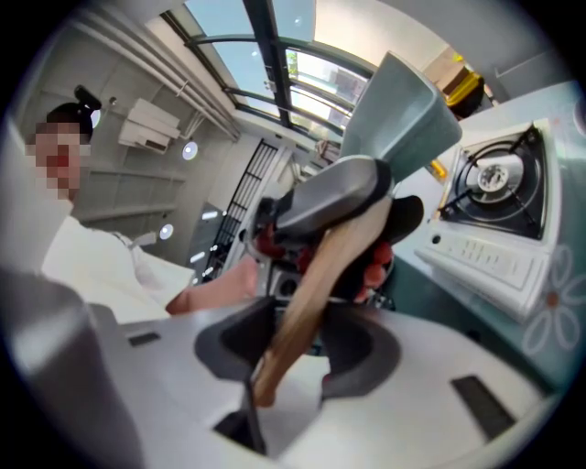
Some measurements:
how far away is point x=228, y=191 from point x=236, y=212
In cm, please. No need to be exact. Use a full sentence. Point x=236, y=212 and point x=228, y=191 sit about 85 cm from each other.
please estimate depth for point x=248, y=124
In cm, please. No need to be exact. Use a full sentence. From the viewpoint of this photo, point x=248, y=124 is 366 cm away.
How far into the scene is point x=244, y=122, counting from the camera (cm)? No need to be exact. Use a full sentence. In this image, the depth of point x=244, y=122 is roughly 361 cm.
